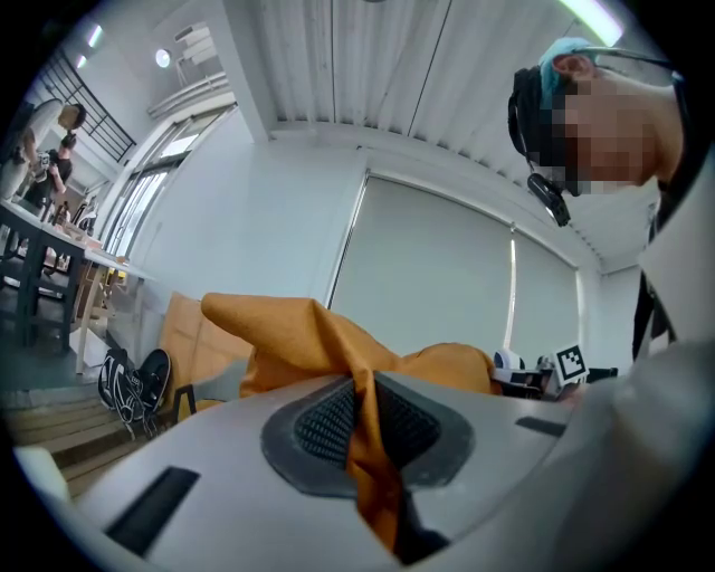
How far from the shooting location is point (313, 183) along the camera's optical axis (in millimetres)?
1245

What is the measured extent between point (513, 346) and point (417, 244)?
141.4 centimetres

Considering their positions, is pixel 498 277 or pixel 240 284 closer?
pixel 240 284

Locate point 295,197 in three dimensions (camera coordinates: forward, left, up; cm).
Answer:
(120.7, 51.0, 71.6)

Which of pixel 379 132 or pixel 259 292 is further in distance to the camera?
pixel 379 132

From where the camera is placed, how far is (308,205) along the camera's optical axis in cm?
119.6

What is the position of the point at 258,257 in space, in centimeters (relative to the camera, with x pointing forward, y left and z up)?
(108.4, 71.4, 20.8)

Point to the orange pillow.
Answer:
(363, 448)

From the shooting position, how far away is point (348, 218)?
3.997 ft

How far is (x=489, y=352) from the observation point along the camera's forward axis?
1.246m

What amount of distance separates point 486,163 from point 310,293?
6.901 feet

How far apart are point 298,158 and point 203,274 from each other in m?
1.307

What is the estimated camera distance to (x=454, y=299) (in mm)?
1307

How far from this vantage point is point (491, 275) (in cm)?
138.4

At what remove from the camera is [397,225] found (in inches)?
55.18

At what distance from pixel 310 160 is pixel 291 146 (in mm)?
339

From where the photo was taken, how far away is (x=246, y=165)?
49.93 inches
